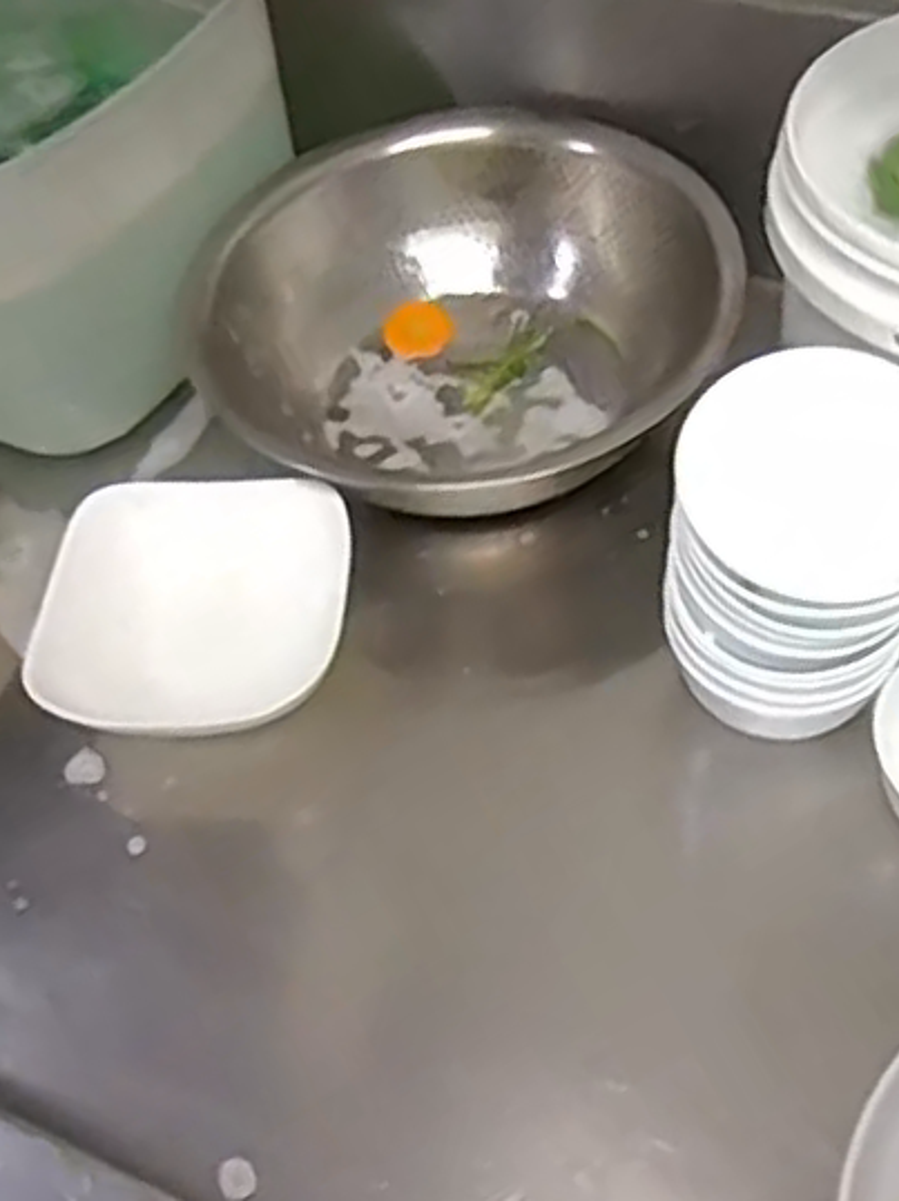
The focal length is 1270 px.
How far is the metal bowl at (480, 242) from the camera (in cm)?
73.4
